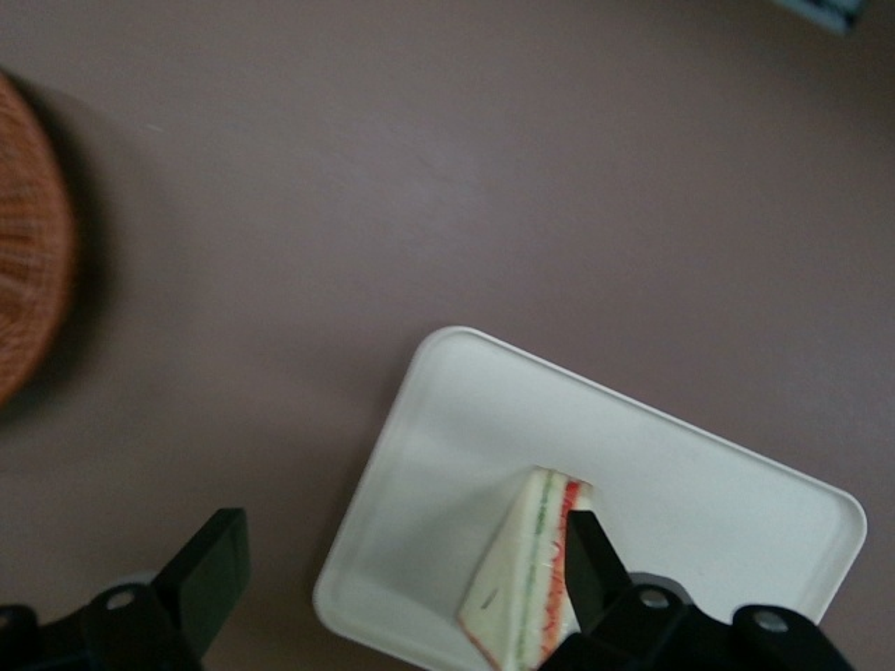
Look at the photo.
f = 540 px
The forward distance from the fingertips along the approach axis to the reddish-brown wicker basket at pixel <23, 273> is 23.8 cm.
Measured from the fingertips, the tray at pixel <694, 509> is 34.1 cm away.
The reddish-brown wicker basket at pixel <23, 273> lies to the gripper's left.
